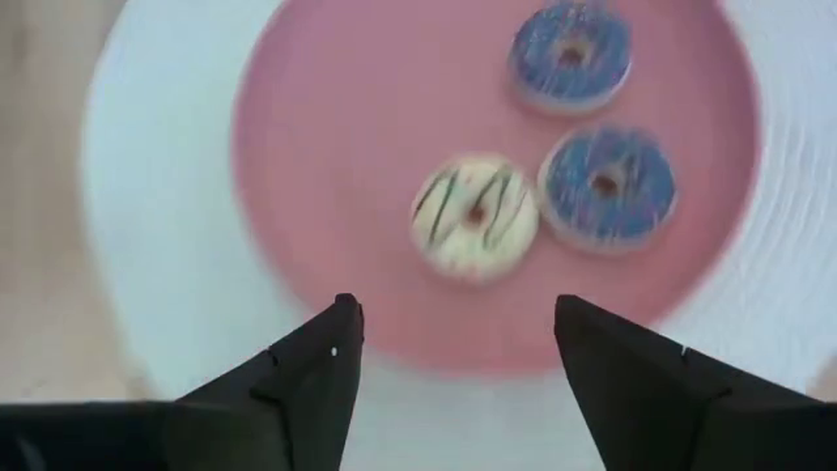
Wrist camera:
Prompt: If a cloth were dragged sideways across the view toward the left, which would be the final one it met, the small white donut at (475, 204) or the small teal donut at (606, 177)?
Response: The small white donut

Prompt: To move the view from the small white donut at (475, 204) over to the small teal donut at (606, 177), should the frame pan right or left?
Response: Right

